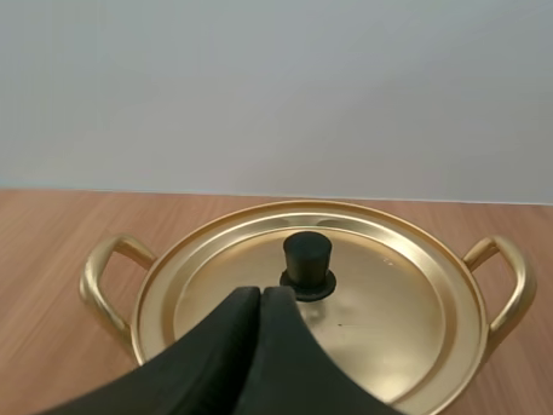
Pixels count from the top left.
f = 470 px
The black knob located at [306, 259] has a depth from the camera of 214 mm.
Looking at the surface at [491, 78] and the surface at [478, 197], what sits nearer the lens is the surface at [491, 78].
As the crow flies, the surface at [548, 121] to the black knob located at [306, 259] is 290 mm.
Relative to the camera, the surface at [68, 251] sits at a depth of 385 mm.
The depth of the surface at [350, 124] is 399 mm.
